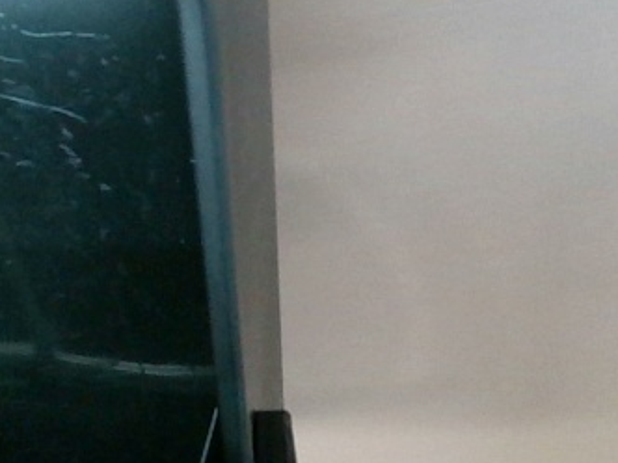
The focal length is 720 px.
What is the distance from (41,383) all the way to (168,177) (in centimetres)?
8.7

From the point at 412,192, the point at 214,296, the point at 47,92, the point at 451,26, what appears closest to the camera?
the point at 214,296

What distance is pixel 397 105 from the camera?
1.009 feet

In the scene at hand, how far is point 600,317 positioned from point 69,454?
25.0 cm

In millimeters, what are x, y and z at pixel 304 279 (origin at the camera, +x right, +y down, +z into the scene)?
(-2, 22, 346)

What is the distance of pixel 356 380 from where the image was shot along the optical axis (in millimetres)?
373

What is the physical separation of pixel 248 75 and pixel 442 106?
198mm

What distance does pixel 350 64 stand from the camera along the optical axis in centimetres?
30.0

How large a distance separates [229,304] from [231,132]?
26 mm

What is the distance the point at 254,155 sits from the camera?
0.116 metres

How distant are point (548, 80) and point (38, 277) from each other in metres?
0.216

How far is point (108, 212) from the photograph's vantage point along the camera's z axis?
204mm

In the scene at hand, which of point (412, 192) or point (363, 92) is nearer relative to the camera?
point (363, 92)

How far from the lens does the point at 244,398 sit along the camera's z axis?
0.125 m

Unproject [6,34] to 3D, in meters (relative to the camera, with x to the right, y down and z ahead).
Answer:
(-0.077, -0.050, 0.179)

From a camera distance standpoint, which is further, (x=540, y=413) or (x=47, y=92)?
(x=540, y=413)

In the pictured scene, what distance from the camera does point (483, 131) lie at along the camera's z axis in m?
0.312

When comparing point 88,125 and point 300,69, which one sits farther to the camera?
point 300,69

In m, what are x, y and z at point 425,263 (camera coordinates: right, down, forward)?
(0.055, 0.014, 0.342)

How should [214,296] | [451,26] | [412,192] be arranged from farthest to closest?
1. [412,192]
2. [451,26]
3. [214,296]

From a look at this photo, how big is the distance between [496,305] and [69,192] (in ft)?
0.731

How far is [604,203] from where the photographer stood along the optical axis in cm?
32.7

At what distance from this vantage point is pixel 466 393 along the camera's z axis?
0.376 meters
